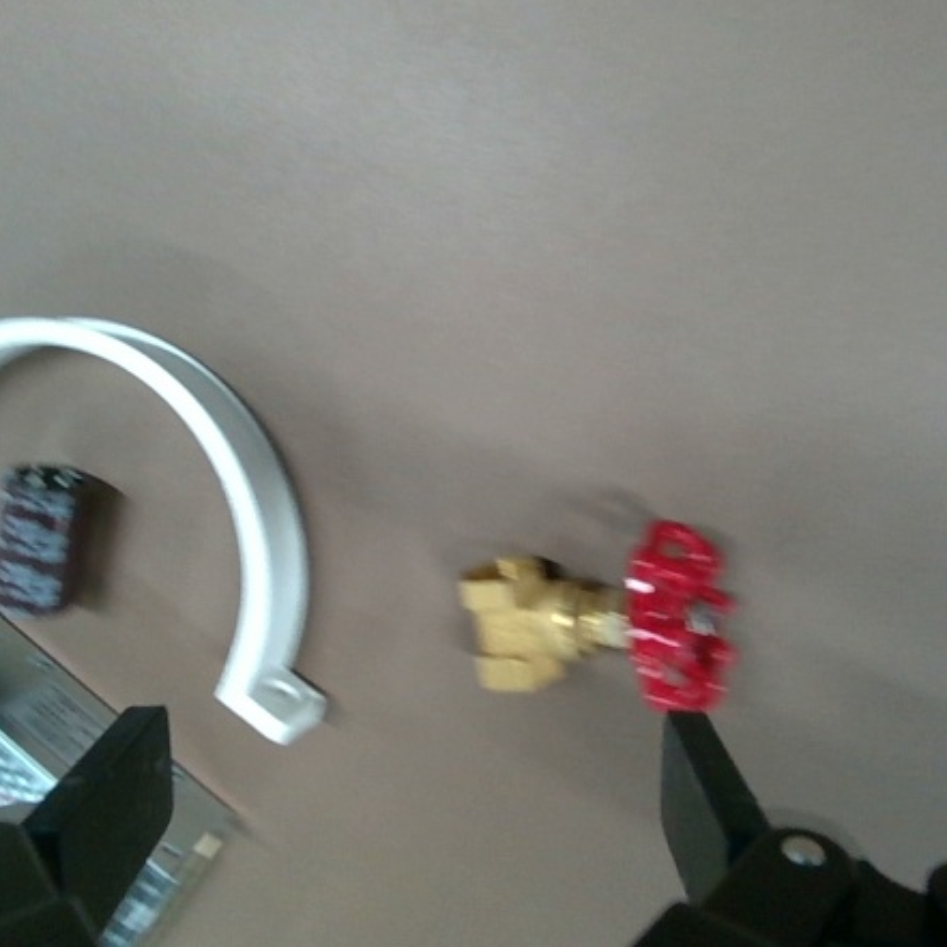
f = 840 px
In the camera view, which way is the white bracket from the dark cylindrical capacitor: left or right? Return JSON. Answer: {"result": "right"}
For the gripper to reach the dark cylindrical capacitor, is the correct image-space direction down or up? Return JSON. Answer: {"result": "up"}
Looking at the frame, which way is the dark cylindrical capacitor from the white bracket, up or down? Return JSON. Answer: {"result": "up"}
